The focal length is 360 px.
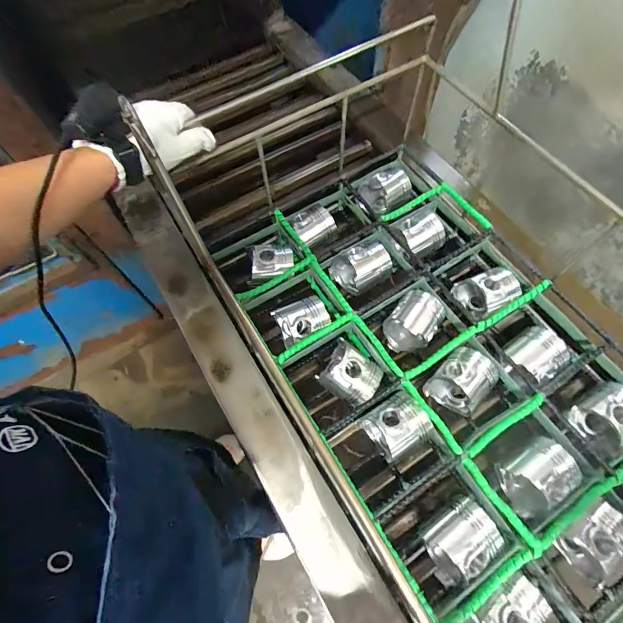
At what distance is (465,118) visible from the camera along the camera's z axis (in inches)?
48.19

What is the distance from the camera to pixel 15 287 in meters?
0.809

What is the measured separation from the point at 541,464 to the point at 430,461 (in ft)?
0.506

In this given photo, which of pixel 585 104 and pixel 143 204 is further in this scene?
pixel 585 104

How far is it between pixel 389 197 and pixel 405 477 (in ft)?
1.727

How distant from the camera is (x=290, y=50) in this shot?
1.089m

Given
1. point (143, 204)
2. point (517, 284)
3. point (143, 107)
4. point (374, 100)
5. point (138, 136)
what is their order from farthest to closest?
1. point (374, 100)
2. point (143, 204)
3. point (517, 284)
4. point (143, 107)
5. point (138, 136)

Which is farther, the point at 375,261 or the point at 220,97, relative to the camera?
the point at 375,261

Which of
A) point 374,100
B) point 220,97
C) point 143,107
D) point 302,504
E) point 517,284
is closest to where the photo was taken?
point 143,107

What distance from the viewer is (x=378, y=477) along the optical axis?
0.587 meters

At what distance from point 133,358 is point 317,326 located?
101.9 cm

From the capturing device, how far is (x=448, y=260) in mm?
662

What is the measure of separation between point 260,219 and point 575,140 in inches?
33.27

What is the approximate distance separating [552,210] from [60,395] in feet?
3.860

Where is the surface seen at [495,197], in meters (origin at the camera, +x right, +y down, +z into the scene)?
(0.525, -0.326, 1.026)

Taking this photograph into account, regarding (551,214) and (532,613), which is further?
(551,214)

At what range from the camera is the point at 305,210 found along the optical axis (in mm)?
718

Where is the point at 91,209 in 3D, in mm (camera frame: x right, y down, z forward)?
(-439, -203, 715)

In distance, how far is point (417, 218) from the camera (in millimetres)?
699

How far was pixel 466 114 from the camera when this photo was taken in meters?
1.211

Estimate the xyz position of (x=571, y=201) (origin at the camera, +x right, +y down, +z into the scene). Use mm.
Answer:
(699, -295, 964)

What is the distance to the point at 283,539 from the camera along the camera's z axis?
1.105 m

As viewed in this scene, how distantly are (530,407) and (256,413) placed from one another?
409 mm
